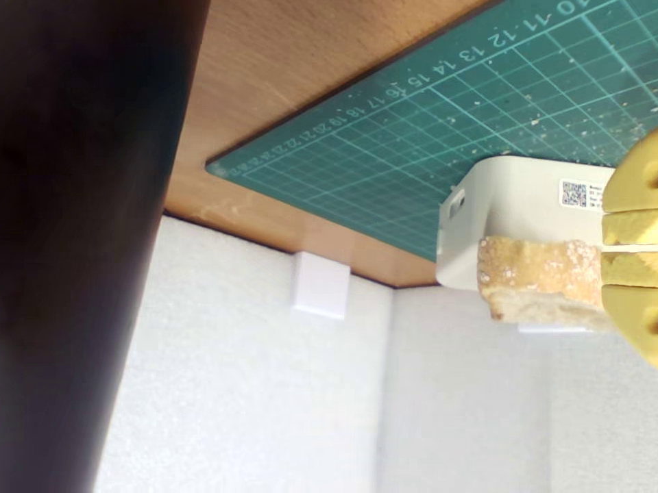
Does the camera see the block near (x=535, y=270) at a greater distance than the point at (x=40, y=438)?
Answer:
Yes.
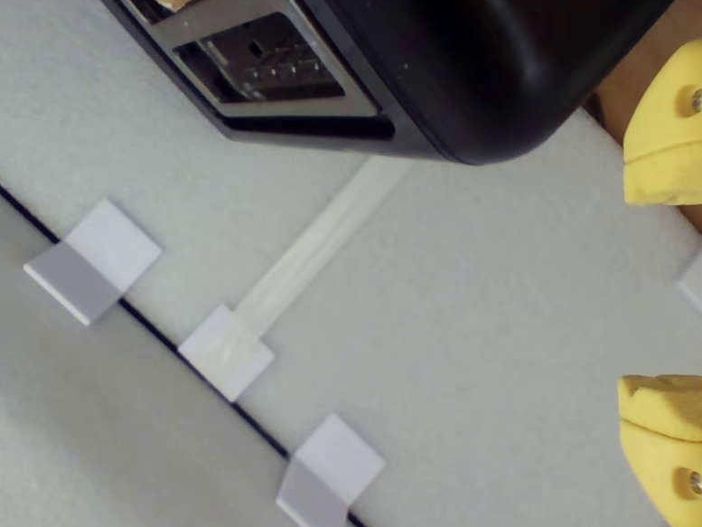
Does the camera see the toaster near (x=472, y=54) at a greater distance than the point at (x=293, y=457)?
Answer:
No.
